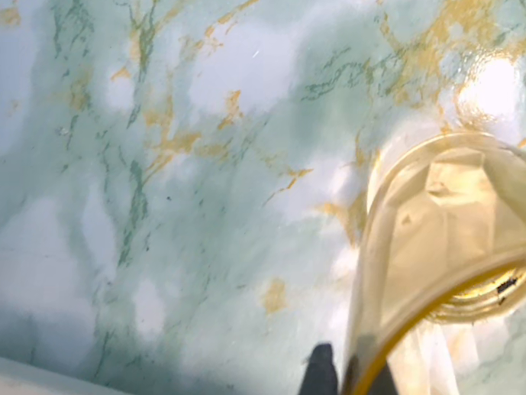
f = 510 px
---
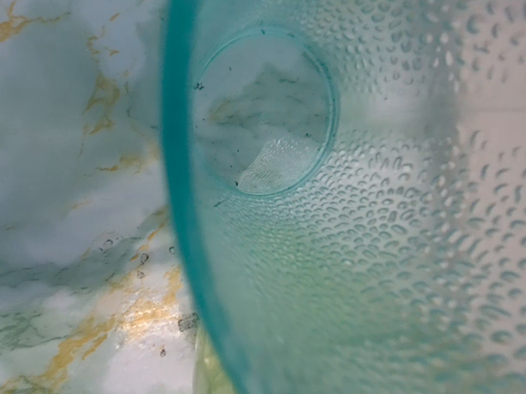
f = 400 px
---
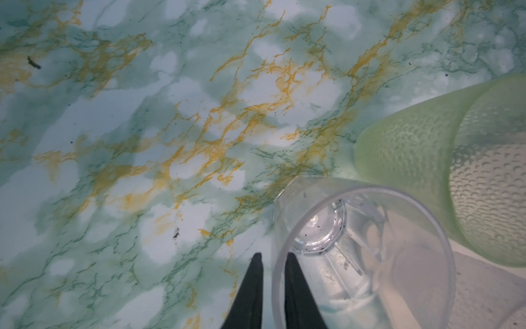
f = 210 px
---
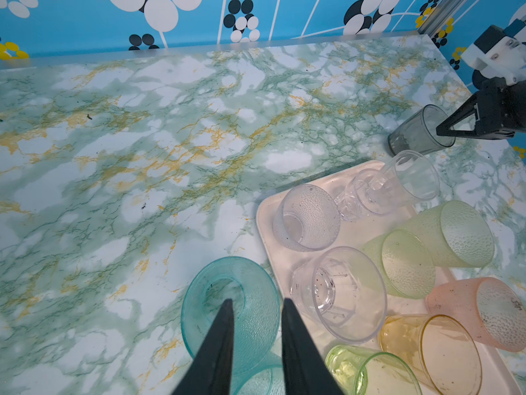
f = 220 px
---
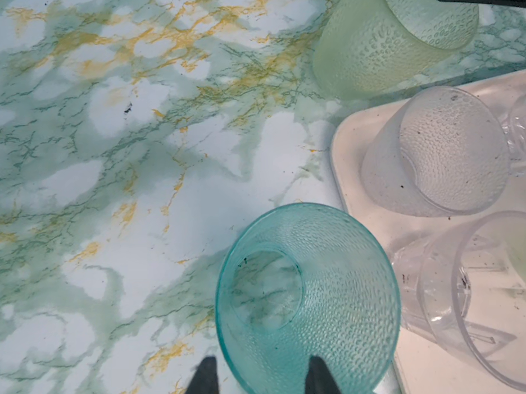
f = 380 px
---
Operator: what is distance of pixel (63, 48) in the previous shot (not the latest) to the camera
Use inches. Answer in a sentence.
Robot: The distance between the lens and pixel (63, 48) in the previous shot (not the latest) is 13.6 in.
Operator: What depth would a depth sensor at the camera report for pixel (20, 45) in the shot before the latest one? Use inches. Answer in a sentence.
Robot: Looking through the camera, pixel (20, 45) in the shot before the latest one is about 12.8 in away.
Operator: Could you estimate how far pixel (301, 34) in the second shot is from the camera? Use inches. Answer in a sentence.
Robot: The estimated depth of pixel (301, 34) in the second shot from the camera is 5.6 in.
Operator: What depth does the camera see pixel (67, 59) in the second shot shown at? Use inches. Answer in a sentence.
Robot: The depth at pixel (67, 59) in the second shot shown is 4.9 in.
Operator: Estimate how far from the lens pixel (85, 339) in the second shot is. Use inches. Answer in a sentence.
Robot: The distance from the camera to pixel (85, 339) in the second shot is 5.6 in.
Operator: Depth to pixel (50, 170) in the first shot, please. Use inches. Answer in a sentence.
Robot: From the look of it, pixel (50, 170) in the first shot is 6.3 in from the camera.
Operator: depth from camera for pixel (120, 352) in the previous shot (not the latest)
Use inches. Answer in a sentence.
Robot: The distance from the camera to pixel (120, 352) in the previous shot (not the latest) is 9.8 in.
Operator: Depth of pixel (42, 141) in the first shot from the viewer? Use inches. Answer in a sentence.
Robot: The estimated depth of pixel (42, 141) in the first shot from the camera is 6.2 in.
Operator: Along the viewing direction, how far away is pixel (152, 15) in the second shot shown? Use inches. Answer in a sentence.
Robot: The depth at pixel (152, 15) in the second shot shown is 5.1 in.
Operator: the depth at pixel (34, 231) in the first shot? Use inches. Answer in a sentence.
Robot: From where the picture was taken, pixel (34, 231) in the first shot is about 6.4 in away.
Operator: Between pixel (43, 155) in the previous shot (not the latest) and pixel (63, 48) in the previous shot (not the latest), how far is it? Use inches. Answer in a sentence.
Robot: The actual distance between pixel (63, 48) in the previous shot (not the latest) and pixel (43, 155) in the previous shot (not the latest) is close to 7.7 in.
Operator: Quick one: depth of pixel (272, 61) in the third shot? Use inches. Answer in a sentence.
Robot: Pixel (272, 61) in the third shot sits 6.5 in from the camera.
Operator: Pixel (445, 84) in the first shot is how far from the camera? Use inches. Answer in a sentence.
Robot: The camera's distance to pixel (445, 84) in the first shot comes out to 6.0 in.
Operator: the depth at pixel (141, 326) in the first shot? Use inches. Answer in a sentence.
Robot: From where the picture was taken, pixel (141, 326) in the first shot is about 6.6 in away.
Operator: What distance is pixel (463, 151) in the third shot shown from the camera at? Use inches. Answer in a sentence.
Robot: The camera is separated from pixel (463, 151) in the third shot shown by 3.1 in.
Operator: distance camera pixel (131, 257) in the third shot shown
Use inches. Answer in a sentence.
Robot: Pixel (131, 257) in the third shot shown is at a depth of 6.9 in.
